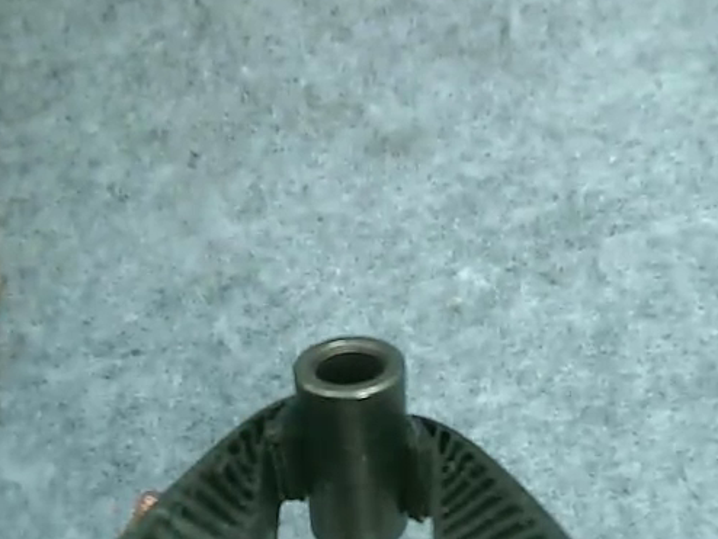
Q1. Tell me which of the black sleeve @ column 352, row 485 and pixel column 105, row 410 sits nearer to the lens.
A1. The black sleeve @ column 352, row 485

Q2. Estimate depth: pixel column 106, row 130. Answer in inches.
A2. 7.6 inches

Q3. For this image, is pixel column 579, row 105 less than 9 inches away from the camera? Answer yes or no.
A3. Yes

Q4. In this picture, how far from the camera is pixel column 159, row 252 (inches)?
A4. 7.2 inches

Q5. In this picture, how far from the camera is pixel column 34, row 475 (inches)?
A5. 7.0 inches

